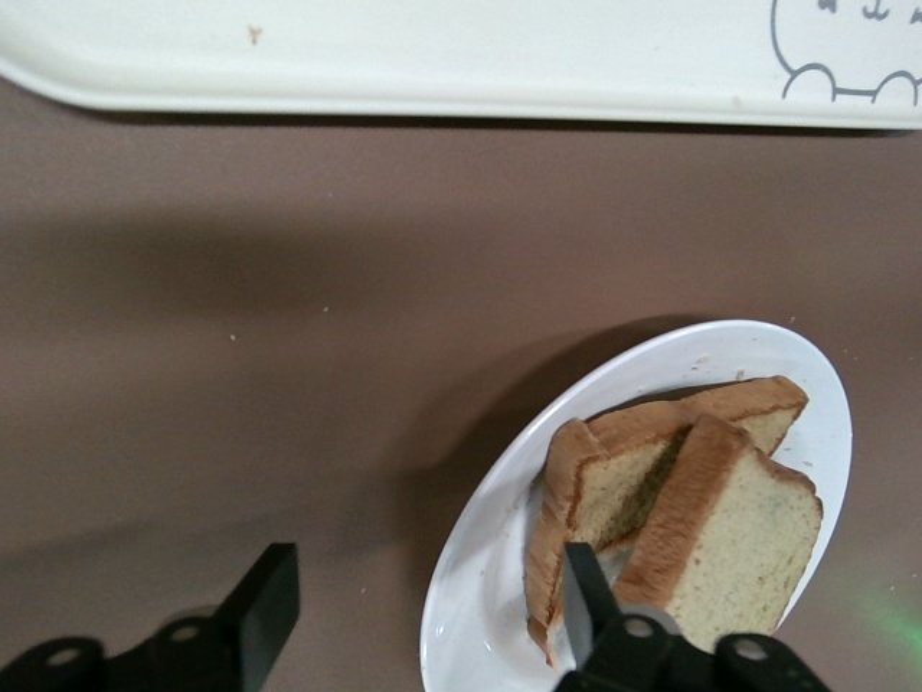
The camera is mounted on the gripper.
The off-center distance of the plate at x=481, y=591 from the gripper centerline is 0.7 inches right.
The camera is separated from the plate at x=481, y=591 by 8.7 inches.
Per the wrist feed, pointing the jaws at the plate at x=481, y=591 needs a move down.
